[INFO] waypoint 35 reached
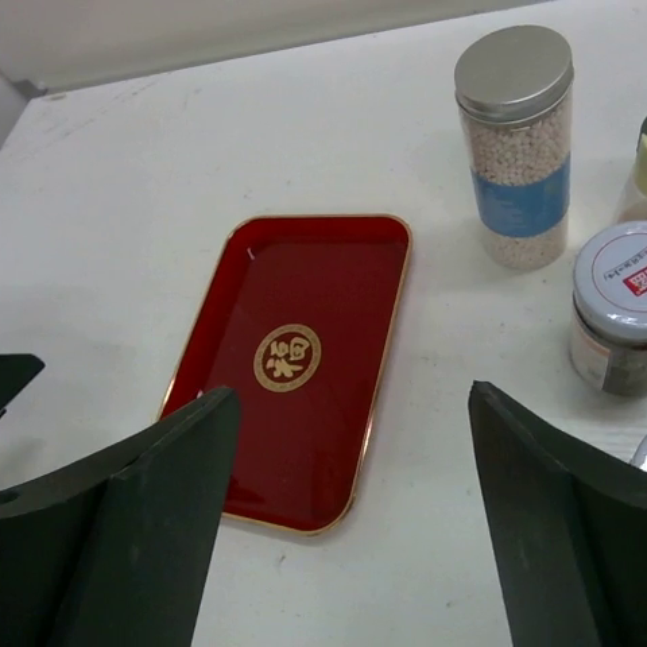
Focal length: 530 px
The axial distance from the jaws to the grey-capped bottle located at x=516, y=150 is seventeen centimetres.
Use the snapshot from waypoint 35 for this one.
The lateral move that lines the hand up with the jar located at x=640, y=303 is thirteen centimetres right.
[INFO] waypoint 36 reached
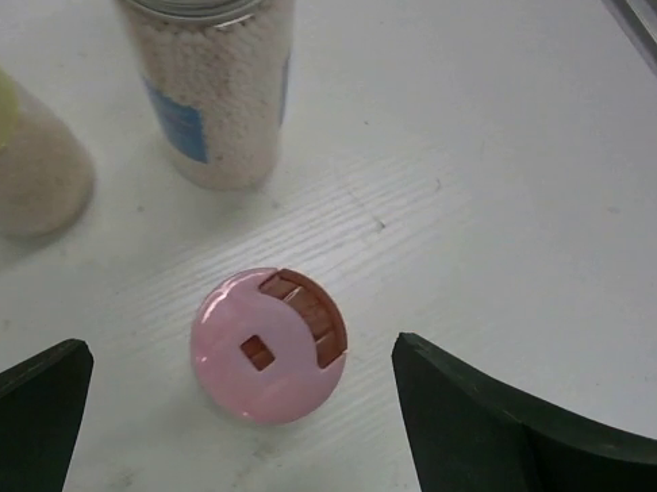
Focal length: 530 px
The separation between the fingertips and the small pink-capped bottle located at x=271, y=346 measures one centimetre.
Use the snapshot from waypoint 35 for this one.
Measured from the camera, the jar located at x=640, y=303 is twenty-four centimetres away.
